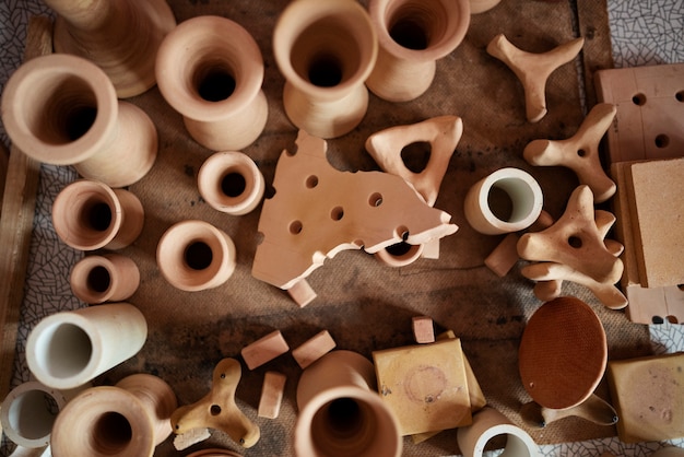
viewer distance to the star-shaped clay piece near <579, 152>: 54.3 centimeters
lens-to-small clay lid distance: 50.7 centimeters
the star-shaped clay piece near <579, 152> to the small clay lid near <563, 353> dist: 15.6 centimeters
camera range to point <511, 264>: 54.2 centimeters
Euclidean point <511, 264>–point <665, 67>: 20.3 centimeters
point <134, 214> / point <40, 177> distance: 8.6 centimeters
